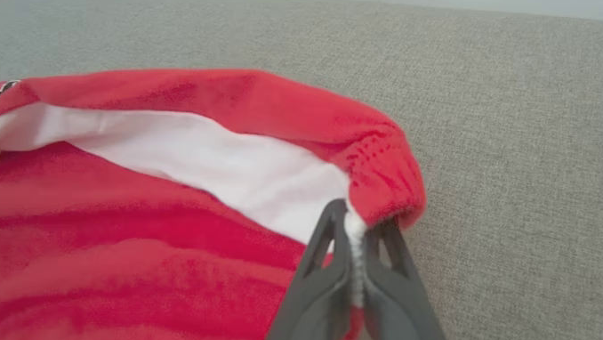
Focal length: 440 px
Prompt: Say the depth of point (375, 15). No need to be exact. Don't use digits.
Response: thirty-two centimetres

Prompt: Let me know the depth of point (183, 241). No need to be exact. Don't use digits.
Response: eighteen centimetres

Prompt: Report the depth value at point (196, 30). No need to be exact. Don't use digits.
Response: thirty-four centimetres

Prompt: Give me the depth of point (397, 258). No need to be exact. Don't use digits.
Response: eight centimetres

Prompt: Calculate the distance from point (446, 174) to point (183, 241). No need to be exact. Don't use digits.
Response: eleven centimetres

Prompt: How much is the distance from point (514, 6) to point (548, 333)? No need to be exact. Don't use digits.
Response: forty centimetres

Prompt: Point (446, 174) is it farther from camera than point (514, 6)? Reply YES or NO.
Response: NO

